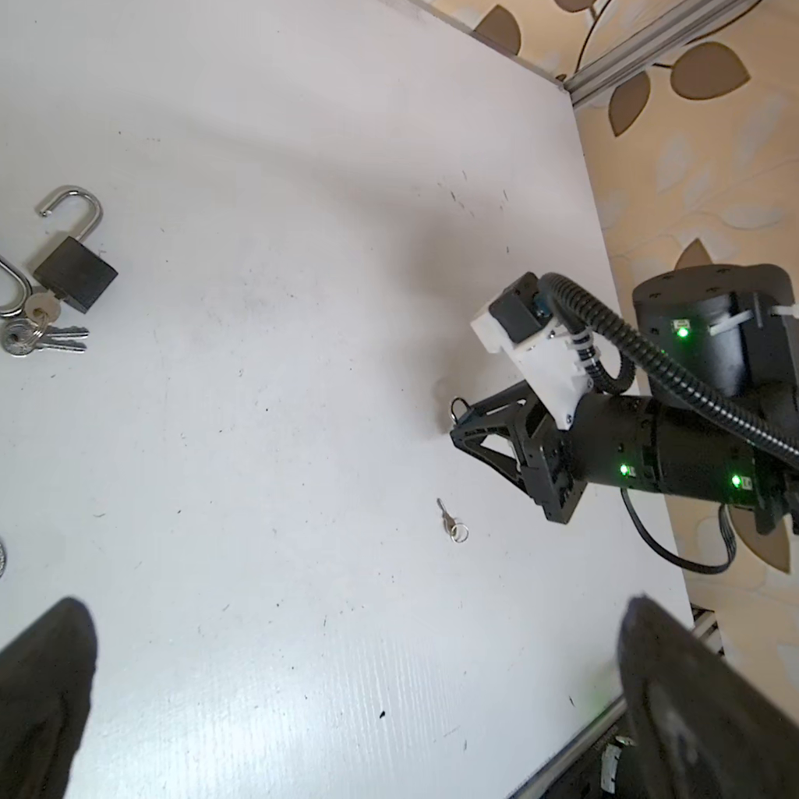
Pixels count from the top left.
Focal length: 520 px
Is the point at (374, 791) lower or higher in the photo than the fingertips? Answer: lower
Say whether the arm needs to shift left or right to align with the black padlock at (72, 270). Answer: left
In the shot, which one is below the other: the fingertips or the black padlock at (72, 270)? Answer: the fingertips
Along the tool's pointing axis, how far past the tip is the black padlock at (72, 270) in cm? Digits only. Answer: 21.2
